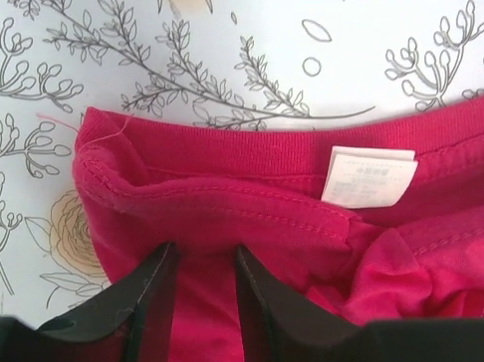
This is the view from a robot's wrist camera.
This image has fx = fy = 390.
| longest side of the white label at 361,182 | 28 millimetres. |
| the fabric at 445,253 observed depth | 127 millimetres. |
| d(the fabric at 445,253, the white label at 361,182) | 35 millimetres. |
